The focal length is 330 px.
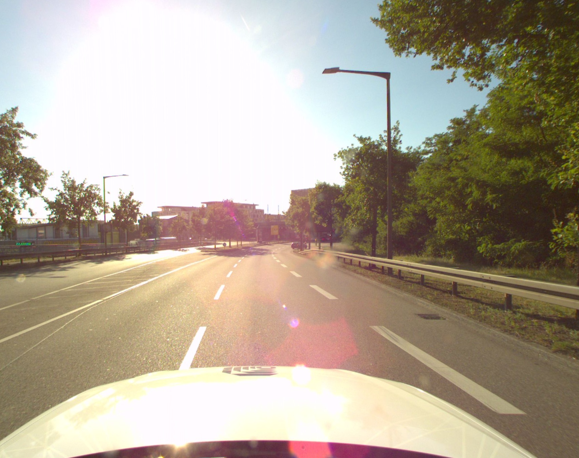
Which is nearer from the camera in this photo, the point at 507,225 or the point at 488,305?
the point at 488,305

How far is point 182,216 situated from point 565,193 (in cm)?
6014

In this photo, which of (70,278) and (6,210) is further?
(6,210)

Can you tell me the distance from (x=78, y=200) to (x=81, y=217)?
1.90m

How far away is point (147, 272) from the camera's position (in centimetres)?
1682

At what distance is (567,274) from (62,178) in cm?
3278

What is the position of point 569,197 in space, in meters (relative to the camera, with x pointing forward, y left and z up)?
(13.85, -10.24, 1.12)

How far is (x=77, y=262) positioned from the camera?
2383 cm

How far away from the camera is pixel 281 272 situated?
17.0 metres

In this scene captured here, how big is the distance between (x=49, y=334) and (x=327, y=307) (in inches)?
229

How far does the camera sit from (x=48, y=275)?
47.8 feet

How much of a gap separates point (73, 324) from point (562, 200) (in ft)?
54.1

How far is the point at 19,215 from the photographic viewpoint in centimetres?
1877

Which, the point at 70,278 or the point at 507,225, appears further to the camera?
the point at 507,225

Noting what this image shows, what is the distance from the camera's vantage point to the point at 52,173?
57.9ft

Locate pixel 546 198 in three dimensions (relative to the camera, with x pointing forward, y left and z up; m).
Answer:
(14.09, -9.63, 1.09)

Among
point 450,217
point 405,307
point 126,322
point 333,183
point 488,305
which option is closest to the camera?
point 126,322

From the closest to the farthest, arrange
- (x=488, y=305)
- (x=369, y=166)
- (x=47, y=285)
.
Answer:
(x=488, y=305)
(x=47, y=285)
(x=369, y=166)

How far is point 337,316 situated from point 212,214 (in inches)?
1813

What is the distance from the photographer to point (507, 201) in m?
15.5

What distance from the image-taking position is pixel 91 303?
7.93 metres

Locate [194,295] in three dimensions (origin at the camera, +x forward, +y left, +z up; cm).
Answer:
(930, 285, -194)

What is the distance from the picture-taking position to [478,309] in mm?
6942
